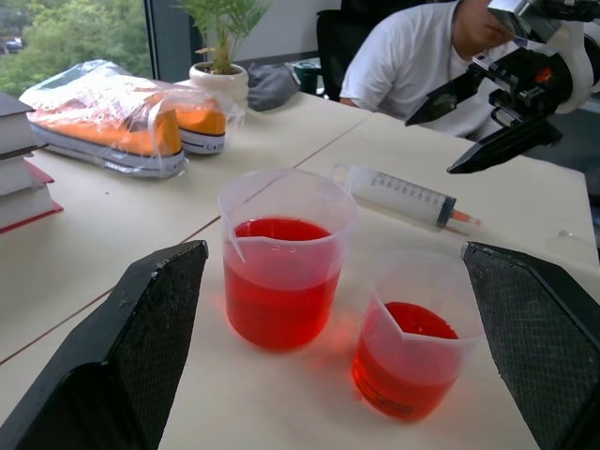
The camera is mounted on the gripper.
[request] checking depth order, the point at (502, 373) or the syringe near (399, 196) nearer the camera?
[reply] The point at (502, 373).
[request] Verify: the point at (538, 420) has smaller depth from the camera than the point at (42, 202).
[reply] Yep.
[request] Quick sanity check: the point at (474, 127) more than 520 mm out from the camera?
[reply] Yep.
[request] At what distance from the camera does the point at (142, 198) appear?
[reply] 399 mm.
[request] What's the distance to the point at (72, 68) from the camera position?
[reply] 515 mm.
[request] How far is the point at (474, 127) to the syringe near (399, 196)?
[reply] 784 mm.
[request] Compute the depth of the point at (320, 154) in camera coordinates.
[reply] 549 mm.
